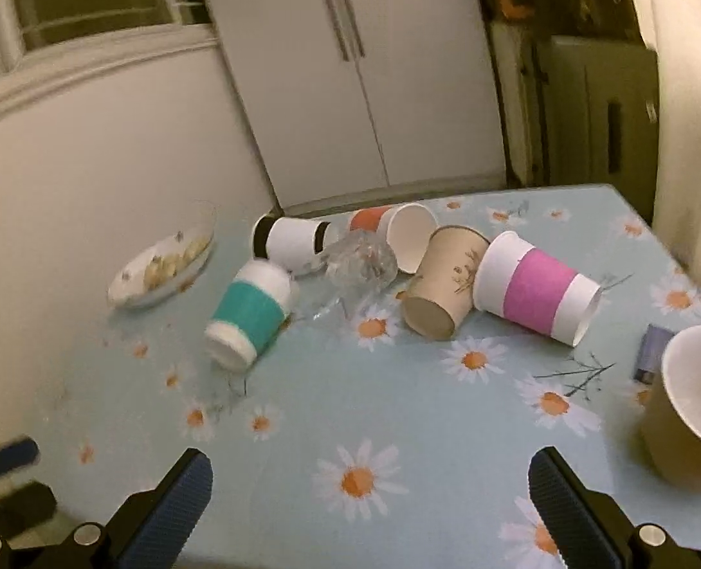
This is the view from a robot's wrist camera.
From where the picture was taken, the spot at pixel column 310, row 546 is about 8.3 inches away.
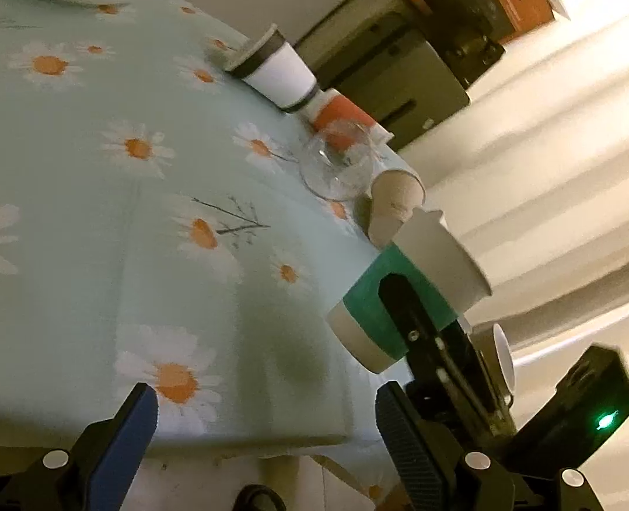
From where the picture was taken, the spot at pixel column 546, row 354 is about 32.4 inches away.
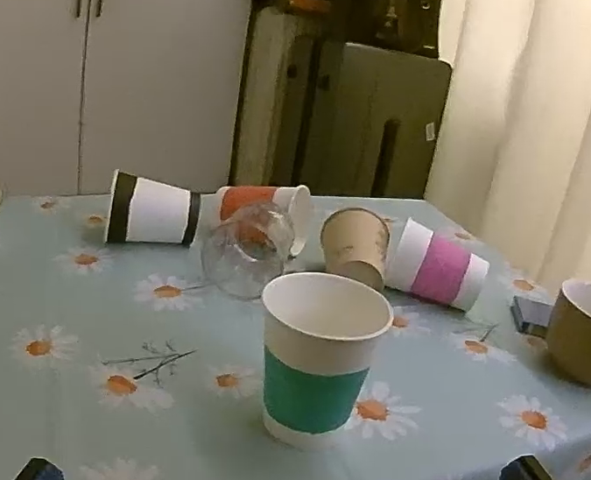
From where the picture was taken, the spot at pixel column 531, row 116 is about 46.8 inches away.
